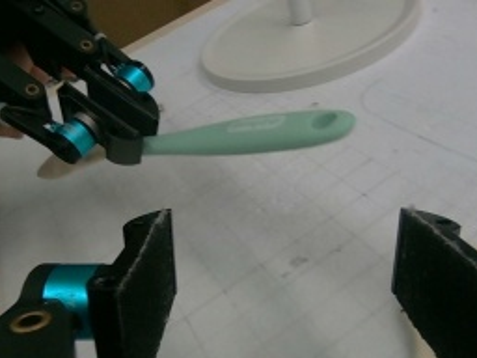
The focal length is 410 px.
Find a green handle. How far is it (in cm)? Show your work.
Location: (272, 133)
Edge pixels: (247, 119), (251, 152)
Size in pixels = sqrt((251 - 247)^2 + (152 - 119)^2) = 33 px
Actual size: about 1.1 cm
Depth = focal length * actual size / size in pixels = 410 * 1.1 / 33 = 13.7 cm
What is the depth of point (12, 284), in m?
0.269
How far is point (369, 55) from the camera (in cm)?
31.4
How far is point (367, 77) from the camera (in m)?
0.306
